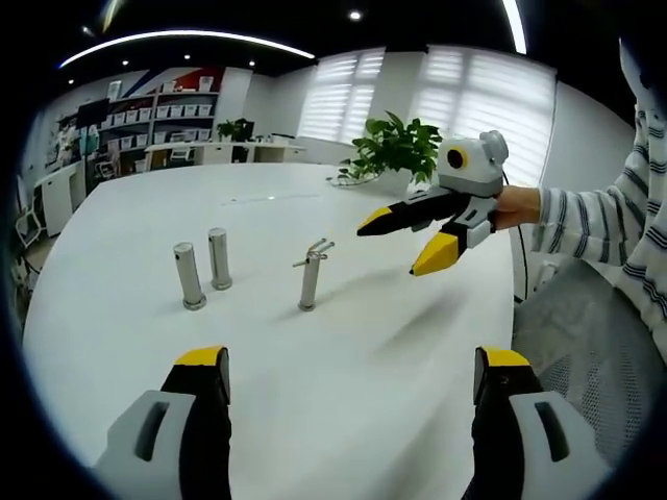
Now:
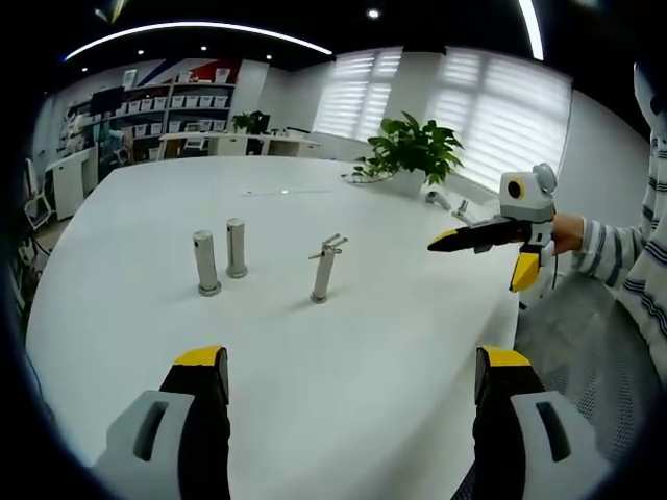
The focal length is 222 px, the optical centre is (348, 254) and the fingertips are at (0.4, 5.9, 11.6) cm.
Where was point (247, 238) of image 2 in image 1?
[230, 248]
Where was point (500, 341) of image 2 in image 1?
[498, 336]
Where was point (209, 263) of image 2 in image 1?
[192, 276]
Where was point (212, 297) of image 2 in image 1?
[197, 311]
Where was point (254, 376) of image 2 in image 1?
[248, 385]
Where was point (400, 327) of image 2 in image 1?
[393, 331]
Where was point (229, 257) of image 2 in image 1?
[213, 269]
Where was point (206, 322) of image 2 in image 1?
[193, 336]
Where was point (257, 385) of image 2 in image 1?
[252, 393]
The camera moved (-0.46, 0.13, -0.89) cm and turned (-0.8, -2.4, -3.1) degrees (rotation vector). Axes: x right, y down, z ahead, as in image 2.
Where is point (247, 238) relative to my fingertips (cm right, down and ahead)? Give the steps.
Match in image 1: (230, 248)
Lens distortion: small
Corrected for the turn = (230, 248) rotated by (0.8, 2.4, 3.1) degrees = (242, 239)
Shift in x = 242 - 247 = -5 px, too small to triangulate
Depth by eye ≈ 30.8 cm
Right of the camera ≈ -15.2 cm
Down from the camera ≈ -2.5 cm
Offset = (right, down, depth) - fingertips = (-15.2, -2.5, 30.8) - (0.4, 5.9, 11.6) = (-15.6, -8.4, 19.2) cm
Between the fingers? no
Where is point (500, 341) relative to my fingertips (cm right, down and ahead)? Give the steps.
Match in image 1: (498, 336)
Lens distortion: too large to triangulate
Depth by eye ≈ 24.1 cm
Right of the camera ≈ 21.4 cm
Down from the camera ≈ 12.2 cm
Offset = (right, down, depth) - fingertips = (21.4, 12.2, 24.1) - (0.4, 5.9, 11.6) = (21.0, 6.3, 12.5) cm
Between the fingers? no
